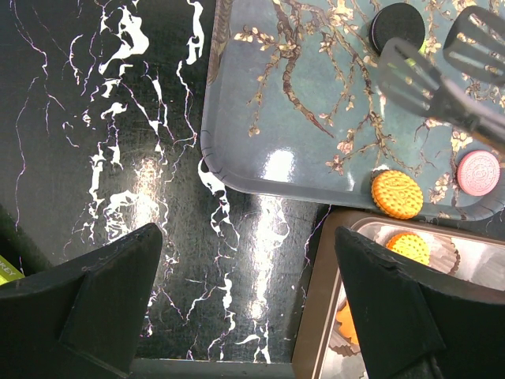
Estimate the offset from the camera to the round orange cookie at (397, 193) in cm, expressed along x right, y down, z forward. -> (12.8, 0.1, 27.2)
